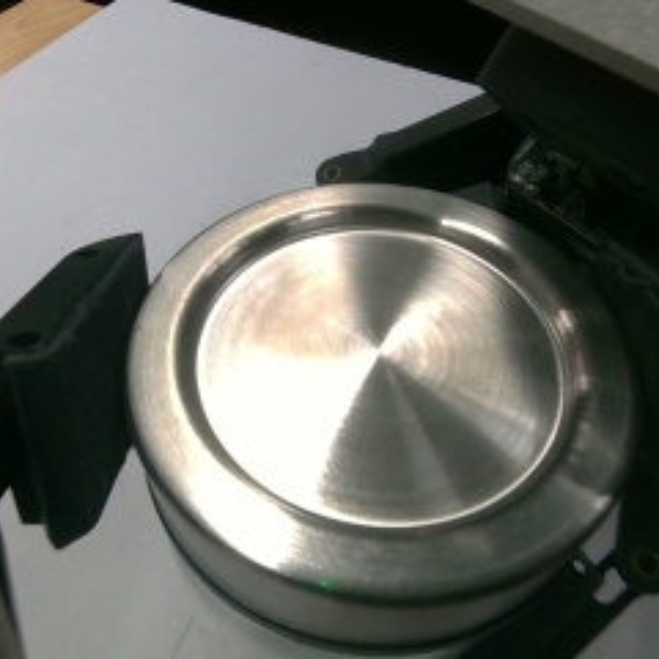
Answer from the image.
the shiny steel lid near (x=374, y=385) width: 7 cm
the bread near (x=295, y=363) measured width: Not in view
